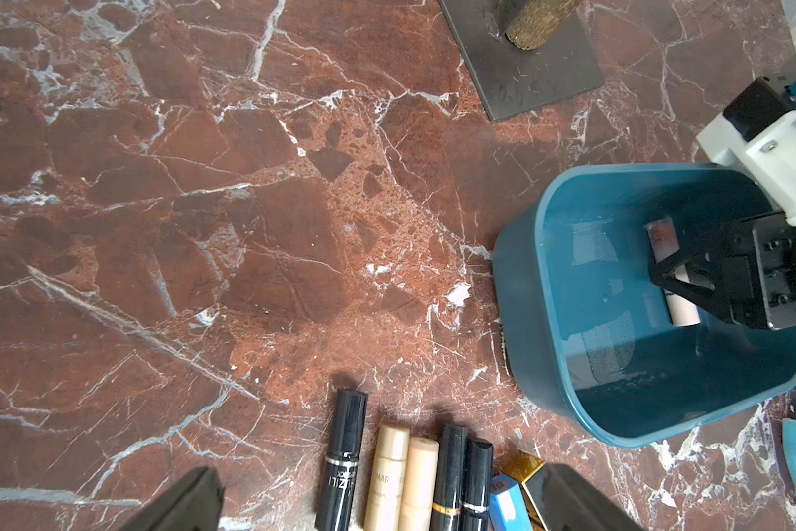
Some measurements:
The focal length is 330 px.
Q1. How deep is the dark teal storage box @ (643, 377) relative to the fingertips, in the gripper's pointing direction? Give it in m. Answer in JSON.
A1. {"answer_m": 0.160}

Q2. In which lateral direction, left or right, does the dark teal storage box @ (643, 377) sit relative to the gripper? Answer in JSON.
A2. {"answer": "right"}

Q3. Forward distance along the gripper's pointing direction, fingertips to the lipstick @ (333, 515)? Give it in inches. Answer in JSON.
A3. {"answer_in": 2.1}

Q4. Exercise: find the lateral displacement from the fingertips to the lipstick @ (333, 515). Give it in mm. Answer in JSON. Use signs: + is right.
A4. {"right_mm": -26}

